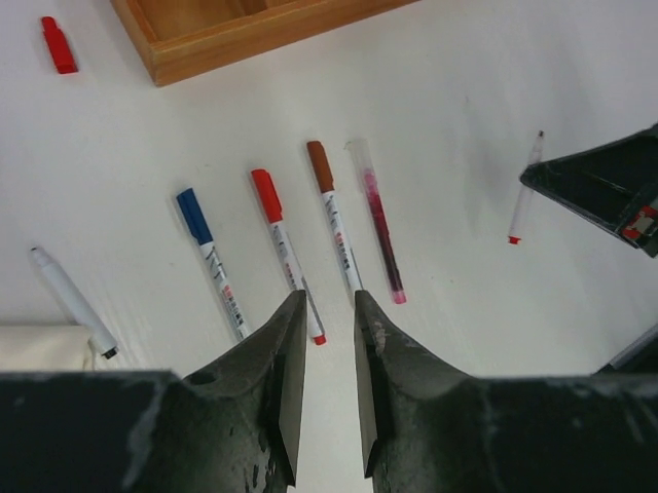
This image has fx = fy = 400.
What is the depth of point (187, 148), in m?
0.291
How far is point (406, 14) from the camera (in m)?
0.368
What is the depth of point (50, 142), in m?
0.261
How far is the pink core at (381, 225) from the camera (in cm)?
33.6
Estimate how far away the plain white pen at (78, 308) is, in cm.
25.0
